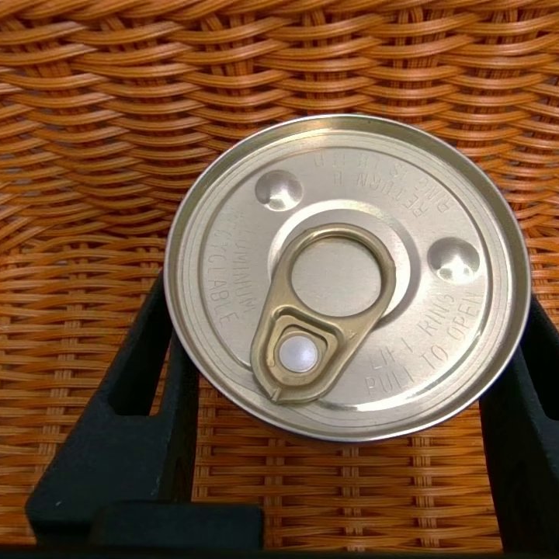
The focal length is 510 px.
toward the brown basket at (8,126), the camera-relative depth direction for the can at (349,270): farther
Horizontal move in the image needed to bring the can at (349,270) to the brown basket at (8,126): left.
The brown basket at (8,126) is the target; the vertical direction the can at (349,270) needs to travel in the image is up.
